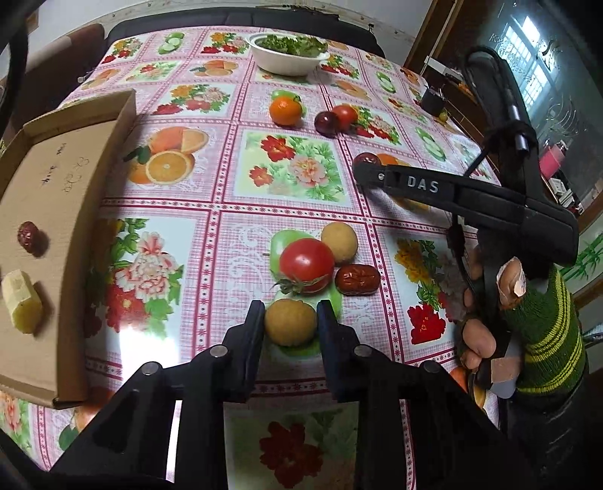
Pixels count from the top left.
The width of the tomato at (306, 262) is 0.03 m.
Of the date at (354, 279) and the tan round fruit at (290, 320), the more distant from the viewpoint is the date.
